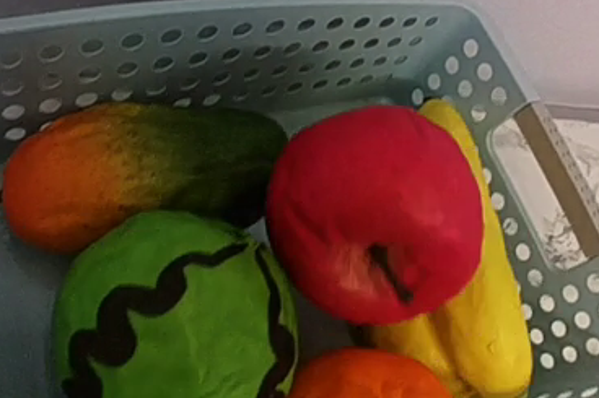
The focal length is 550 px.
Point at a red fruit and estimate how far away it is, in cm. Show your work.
Pixel: (373, 199)
Endpoints: (341, 114), (409, 317)
Size in pixels = √((409 − 341)² + (317 − 114)²) = 214 px
True size ≈ 7.4 cm
Depth = focal length × true size / size in pixels = 550 × 7.4 / 214 = 19.0 cm
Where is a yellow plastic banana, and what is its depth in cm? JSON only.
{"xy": [474, 341], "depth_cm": 19.5}
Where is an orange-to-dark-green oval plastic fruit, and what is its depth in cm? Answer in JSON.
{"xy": [109, 163], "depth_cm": 17.8}
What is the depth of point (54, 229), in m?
0.169
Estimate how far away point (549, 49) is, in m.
0.351
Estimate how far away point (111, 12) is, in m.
0.169
